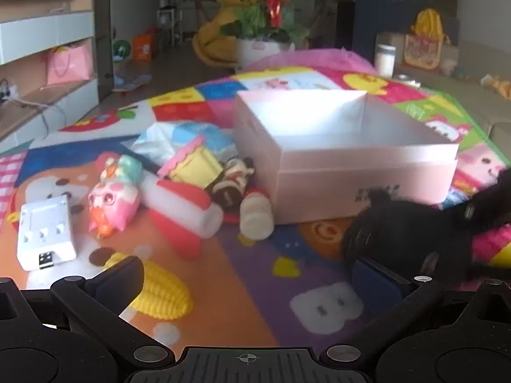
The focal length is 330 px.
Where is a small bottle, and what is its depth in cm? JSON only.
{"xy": [256, 218], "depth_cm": 24.6}
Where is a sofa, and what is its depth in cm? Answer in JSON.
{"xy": [509, 109], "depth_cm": 117.1}
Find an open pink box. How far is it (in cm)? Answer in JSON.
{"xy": [354, 171], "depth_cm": 26.2}
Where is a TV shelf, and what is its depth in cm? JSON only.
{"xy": [5, 74], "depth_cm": 144.7}
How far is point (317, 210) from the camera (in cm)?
27.3
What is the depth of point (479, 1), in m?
1.728
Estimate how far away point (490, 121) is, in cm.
105.3
